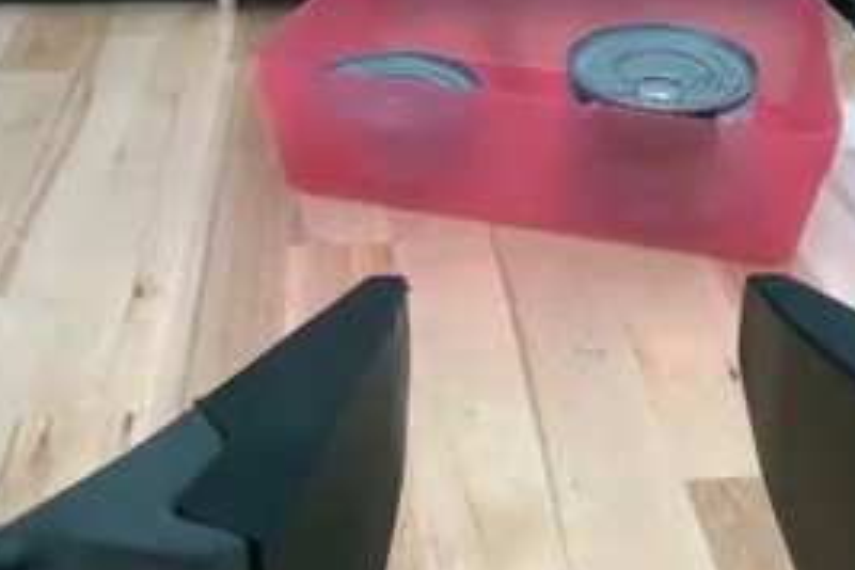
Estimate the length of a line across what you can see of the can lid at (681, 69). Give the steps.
Actual size ≈ 8.3 cm
Edges: (570, 55), (758, 79)
Apparent size = √((758 - 570)² + (79 - 55)²) = 190 px
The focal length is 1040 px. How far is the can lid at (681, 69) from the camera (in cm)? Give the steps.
Distance = focal length · actual size / apparent size = 1040 · 8.3 / 190 = 45.4 cm
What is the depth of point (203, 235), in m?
0.452
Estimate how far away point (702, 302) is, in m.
0.423
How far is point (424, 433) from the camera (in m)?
0.353
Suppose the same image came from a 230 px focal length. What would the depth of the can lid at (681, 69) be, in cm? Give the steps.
Distance = focal length · actual size / apparent size = 230 · 8.3 / 190 = 10.0 cm
